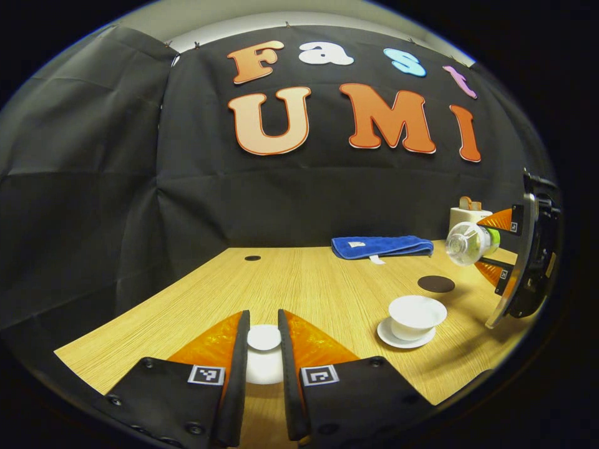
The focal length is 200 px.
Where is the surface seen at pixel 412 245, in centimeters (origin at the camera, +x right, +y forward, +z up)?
(39.8, 61.2, -7.8)

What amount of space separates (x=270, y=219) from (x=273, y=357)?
643 millimetres

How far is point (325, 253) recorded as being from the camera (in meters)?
0.67

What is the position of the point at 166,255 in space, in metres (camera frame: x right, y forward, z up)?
(-0.569, 0.713, -0.158)

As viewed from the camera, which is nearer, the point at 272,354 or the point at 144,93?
the point at 272,354

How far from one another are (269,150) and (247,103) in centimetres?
23.7

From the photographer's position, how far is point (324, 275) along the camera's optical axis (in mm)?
485

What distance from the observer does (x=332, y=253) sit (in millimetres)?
672

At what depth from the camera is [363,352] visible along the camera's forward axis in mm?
200

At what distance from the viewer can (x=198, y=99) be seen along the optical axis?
1.881 ft

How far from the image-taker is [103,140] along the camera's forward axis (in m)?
0.35

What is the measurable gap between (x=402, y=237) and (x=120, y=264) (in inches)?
40.62

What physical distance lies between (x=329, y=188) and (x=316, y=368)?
0.66 m

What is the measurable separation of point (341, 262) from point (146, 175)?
79.0cm

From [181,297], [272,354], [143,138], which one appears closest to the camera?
[272,354]

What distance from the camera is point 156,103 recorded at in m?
0.54

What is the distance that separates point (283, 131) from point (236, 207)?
35.9cm

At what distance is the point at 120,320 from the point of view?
19.5 cm

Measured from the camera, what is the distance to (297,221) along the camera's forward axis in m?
0.71

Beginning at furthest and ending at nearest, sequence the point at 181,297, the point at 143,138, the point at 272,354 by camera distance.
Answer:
the point at 143,138, the point at 181,297, the point at 272,354

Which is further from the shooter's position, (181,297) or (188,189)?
(188,189)

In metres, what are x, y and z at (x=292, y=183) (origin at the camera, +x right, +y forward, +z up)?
(-0.020, 0.679, 0.163)

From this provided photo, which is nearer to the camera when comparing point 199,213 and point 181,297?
point 181,297
